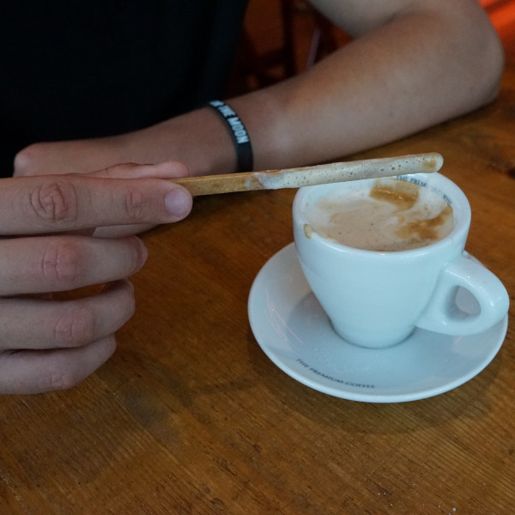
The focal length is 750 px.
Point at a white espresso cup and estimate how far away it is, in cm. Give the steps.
Position in the image: (386, 271)
Endpoints: (292, 209), (505, 312)
Apparent size = sqrt((505 - 292)^2 + (312 - 209)^2) = 237 px
Real size: about 10.3 cm
Depth = focal length * real size / apparent size = 750 * 10.3 / 237 = 32.6 cm
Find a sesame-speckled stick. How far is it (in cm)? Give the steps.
Position in the image: (311, 173)
Endpoints: (174, 181), (442, 160)
Apparent size = sqrt((442 - 174)^2 + (181 - 160)^2) = 269 px
Real size: about 11.1 cm
Depth = focal length * real size / apparent size = 750 * 11.1 / 269 = 30.9 cm
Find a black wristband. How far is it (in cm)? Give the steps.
Position in the image: (236, 135)
Endpoints: (221, 100), (251, 169)
Apparent size = sqrt((251 - 221)^2 + (169 - 100)^2) = 75 px
Real size: about 4.5 cm
Depth = focal length * real size / apparent size = 750 * 4.5 / 75 = 45.0 cm
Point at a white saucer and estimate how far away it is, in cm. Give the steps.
Position in the image: (347, 361)
Endpoints: (249, 312), (475, 374)
Apparent size = sqrt((475 - 249)^2 + (374 - 312)^2) = 234 px
Real size: about 10.4 cm
Depth = focal length * real size / apparent size = 750 * 10.4 / 234 = 33.3 cm
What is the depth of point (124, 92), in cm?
53.3
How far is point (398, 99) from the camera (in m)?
0.465
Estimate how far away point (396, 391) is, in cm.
30.7
